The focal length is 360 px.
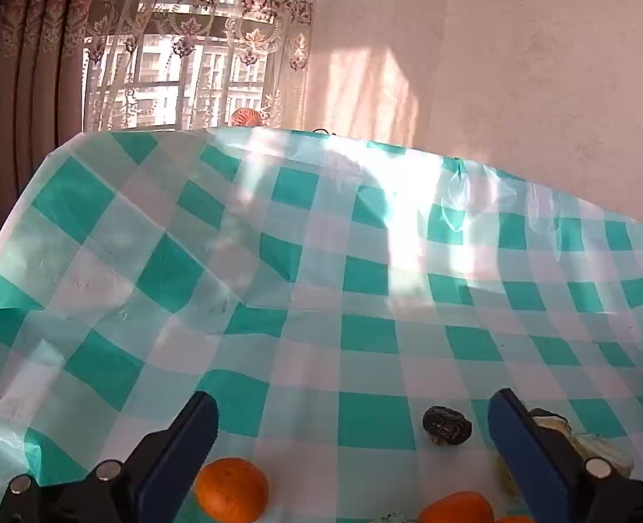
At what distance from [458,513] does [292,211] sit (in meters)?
0.406

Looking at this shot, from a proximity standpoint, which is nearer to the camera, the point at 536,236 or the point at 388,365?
the point at 388,365

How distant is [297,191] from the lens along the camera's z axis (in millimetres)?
493

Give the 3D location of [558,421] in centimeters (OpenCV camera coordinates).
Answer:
(16.8, 11.1, 19.6)

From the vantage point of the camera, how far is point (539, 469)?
0.064 m

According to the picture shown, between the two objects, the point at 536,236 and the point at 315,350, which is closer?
the point at 315,350

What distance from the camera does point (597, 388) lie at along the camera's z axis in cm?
28.6

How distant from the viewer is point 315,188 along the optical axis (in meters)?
0.498

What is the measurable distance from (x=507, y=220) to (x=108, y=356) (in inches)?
21.15

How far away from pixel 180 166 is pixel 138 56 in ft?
2.644

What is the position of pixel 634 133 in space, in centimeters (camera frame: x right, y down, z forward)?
(72.8, -33.7, 57.2)

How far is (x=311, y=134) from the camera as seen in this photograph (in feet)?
1.663

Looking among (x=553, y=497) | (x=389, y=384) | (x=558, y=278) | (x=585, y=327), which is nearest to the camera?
(x=553, y=497)

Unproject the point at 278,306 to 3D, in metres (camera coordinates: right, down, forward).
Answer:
(-0.046, 0.047, 0.382)

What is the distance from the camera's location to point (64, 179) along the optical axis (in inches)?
9.07

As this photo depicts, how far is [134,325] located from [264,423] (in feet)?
0.468

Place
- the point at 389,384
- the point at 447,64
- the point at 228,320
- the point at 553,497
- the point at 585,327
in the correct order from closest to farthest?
1. the point at 553,497
2. the point at 389,384
3. the point at 228,320
4. the point at 585,327
5. the point at 447,64

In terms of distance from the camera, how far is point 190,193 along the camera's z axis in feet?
1.222

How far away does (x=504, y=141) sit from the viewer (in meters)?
0.877

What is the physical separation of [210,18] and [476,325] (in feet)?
3.815

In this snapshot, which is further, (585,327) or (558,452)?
(585,327)

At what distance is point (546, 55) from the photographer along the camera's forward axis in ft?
2.323

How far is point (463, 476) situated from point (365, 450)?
0.240ft
